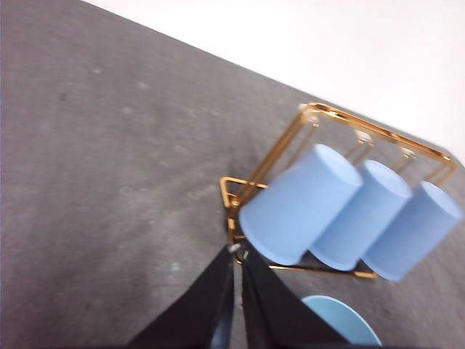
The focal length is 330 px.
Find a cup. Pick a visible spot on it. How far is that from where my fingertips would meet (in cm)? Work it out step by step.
Where the fingertips would meet: pixel (240, 254), depth ≈ 12.3 cm
Cup: pixel (299, 206), depth ≈ 30.8 cm
Ahead = object depth − fingertip depth = 30.8 − 12.3 = 18.5 cm
Right of the fingertips ≈ 5.7 cm
Down from the fingertips ≈ 0.0 cm
Straight-line distance = √(ahead² + right² + down²) = √(18.5² + 5.7² + 0.0²) = 19.4 cm
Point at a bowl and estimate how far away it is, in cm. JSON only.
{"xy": [341, 323], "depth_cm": 32.6}
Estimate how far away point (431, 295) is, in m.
0.498
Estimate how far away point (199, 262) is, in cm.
34.6
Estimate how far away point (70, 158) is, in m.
0.355
